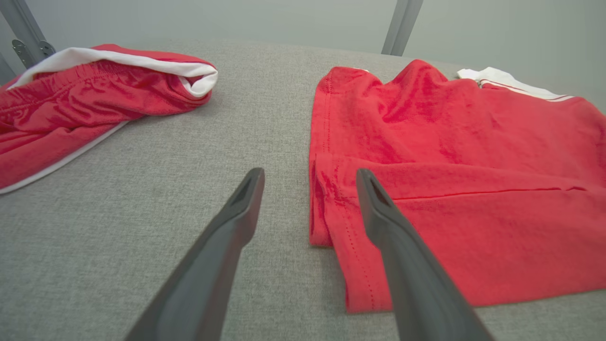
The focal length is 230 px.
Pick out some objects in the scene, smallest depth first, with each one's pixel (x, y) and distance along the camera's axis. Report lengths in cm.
1. red folded shirt: [506, 188], 16.3 cm
2. red folded shirt: [64, 105], 16.8 cm

